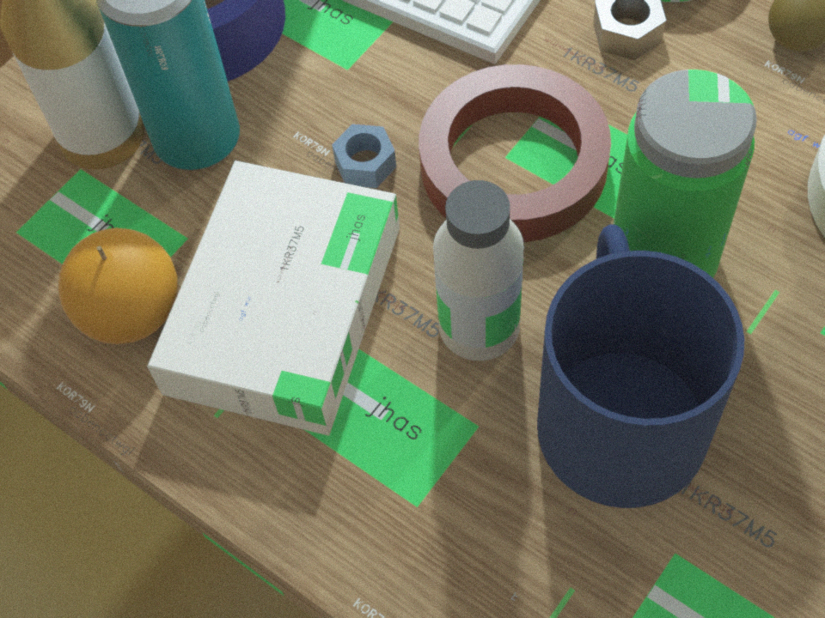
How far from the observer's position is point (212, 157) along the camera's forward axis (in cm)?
73.6

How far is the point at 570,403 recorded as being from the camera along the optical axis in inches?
22.05

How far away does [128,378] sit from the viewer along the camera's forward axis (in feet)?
2.236

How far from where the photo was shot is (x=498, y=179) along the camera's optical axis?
0.732 meters

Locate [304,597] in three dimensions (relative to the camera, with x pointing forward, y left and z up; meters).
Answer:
(0.618, 0.053, -0.142)

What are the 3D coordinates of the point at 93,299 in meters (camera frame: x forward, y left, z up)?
(0.648, 0.164, 0.005)

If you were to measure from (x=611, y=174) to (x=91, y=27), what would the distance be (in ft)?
0.987

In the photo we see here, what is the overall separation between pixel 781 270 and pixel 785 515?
0.142 metres

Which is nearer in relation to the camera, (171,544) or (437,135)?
(437,135)

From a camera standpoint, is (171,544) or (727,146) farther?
(171,544)

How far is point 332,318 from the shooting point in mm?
652

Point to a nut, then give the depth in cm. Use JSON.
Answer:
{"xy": [625, 35], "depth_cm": 75.4}

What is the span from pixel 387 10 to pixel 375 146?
10.2cm

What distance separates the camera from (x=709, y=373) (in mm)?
621

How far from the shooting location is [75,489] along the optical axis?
4.603 feet

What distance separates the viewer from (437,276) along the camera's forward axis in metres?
0.624

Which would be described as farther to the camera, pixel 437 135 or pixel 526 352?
pixel 437 135

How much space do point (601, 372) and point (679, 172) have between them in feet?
0.420
